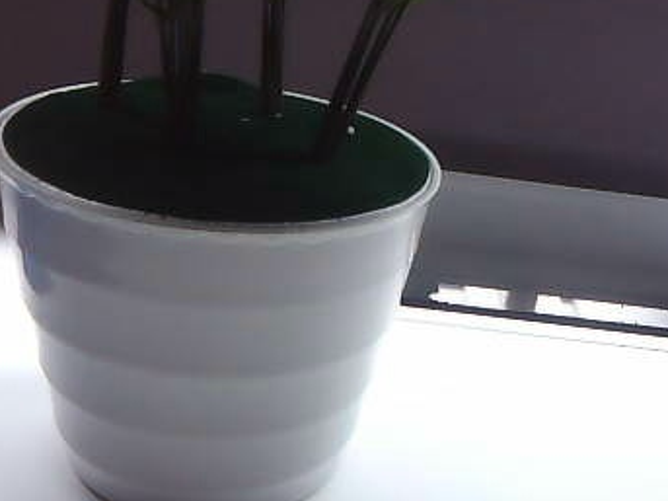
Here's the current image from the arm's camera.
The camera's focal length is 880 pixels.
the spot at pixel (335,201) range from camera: 336 millimeters
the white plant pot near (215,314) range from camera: 286 millimeters
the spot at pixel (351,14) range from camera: 596 millimeters
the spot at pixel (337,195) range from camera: 339 millimeters
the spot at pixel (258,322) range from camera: 290 millimeters
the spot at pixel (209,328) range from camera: 289 millimeters
